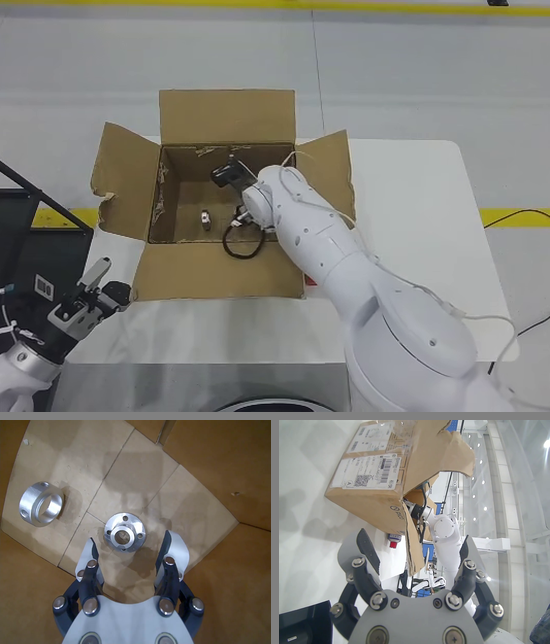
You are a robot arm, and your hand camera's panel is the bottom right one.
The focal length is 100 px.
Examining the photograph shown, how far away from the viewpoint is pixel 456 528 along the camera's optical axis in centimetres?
35.4

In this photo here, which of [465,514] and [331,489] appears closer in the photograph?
[331,489]

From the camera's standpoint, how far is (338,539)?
234 mm

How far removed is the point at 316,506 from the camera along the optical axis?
0.18 metres

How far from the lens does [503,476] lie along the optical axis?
16.001ft

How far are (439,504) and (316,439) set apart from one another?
147.57 inches

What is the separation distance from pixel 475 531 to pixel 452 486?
10.632ft

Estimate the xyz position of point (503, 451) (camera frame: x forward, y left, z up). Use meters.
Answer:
(4.971, -4.641, 4.376)

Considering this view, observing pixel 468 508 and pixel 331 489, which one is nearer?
pixel 331 489

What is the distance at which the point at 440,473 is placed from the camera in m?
2.46

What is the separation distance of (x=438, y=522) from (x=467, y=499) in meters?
7.40

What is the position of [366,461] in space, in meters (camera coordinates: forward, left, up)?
(0.203, 0.107, 0.147)

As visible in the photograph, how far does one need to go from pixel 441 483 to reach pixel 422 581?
2.79 metres

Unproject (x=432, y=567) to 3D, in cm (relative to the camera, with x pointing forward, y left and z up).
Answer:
(283.6, -42.0, -99.2)

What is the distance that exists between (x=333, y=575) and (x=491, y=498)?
706.1 cm

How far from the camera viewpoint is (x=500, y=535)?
195.10 inches

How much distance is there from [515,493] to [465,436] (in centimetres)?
491.5

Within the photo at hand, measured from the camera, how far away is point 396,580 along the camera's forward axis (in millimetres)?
2670

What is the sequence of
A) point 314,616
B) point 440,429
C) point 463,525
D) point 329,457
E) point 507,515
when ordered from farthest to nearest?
1. point 463,525
2. point 507,515
3. point 314,616
4. point 329,457
5. point 440,429

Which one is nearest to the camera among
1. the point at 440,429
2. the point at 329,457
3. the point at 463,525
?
the point at 440,429

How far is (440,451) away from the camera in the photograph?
4.82 inches

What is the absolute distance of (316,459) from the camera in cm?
16.8

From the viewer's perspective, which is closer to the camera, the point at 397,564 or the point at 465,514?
the point at 397,564
